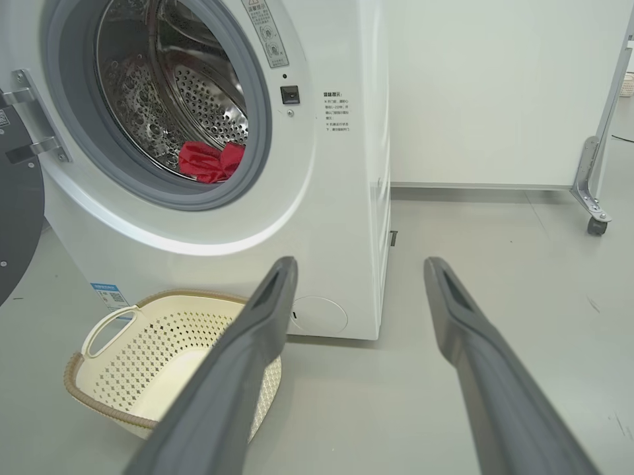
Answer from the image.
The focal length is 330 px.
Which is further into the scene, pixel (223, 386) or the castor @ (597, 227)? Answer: The castor @ (597, 227).
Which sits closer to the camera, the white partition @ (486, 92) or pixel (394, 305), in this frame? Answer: Pixel (394, 305).
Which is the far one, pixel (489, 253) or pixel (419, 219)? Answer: Pixel (419, 219).
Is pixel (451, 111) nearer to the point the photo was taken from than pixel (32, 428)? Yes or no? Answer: No.
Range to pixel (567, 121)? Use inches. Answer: Roughly 33.2 in.
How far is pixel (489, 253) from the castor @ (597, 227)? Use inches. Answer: Roughly 12.5 in.
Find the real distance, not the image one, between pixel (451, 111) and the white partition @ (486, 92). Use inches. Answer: Roughly 4.0 in.
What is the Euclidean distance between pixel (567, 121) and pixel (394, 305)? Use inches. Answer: Roughly 28.4 in.
